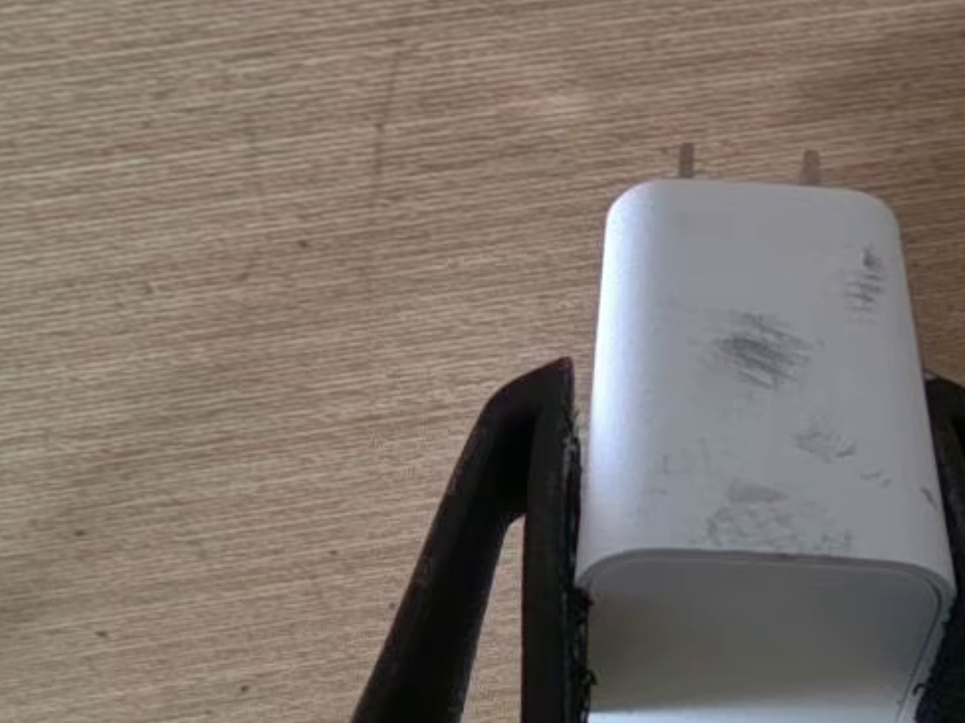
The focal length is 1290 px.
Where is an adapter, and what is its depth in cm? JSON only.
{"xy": [751, 371], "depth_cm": 11.3}
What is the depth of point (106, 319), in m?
0.14
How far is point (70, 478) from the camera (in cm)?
15.3
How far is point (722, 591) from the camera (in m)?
0.11
